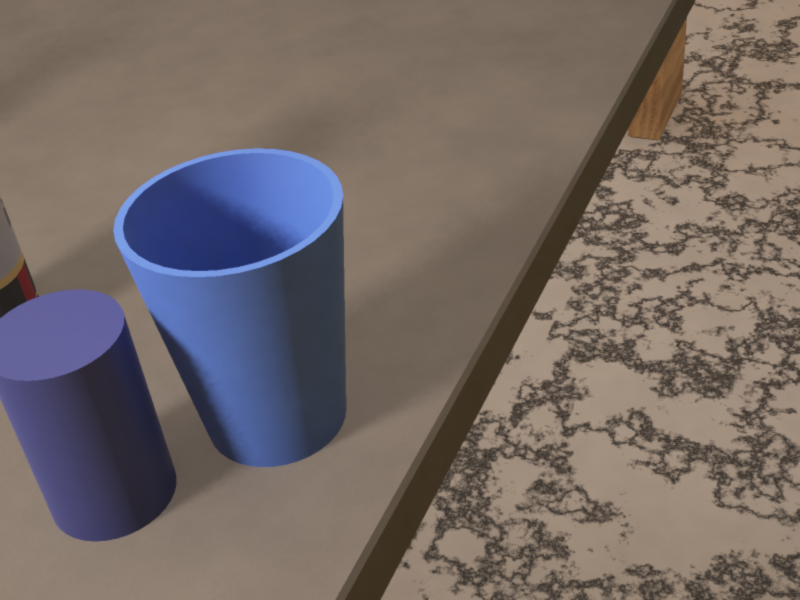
Need the farther of the spot at pixel (226,59) and the spot at pixel (546,360) from the camera. Return JSON.
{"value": "spot at pixel (546,360)"}
Need the closer of the cylinder at (84,414) and the spot at pixel (668,237) to the camera. Return JSON.
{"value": "cylinder at (84,414)"}
Looking at this photo, would you say the spot at pixel (682,332) is nearer to the camera than the cup at (252,316)? Return JSON.
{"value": false}
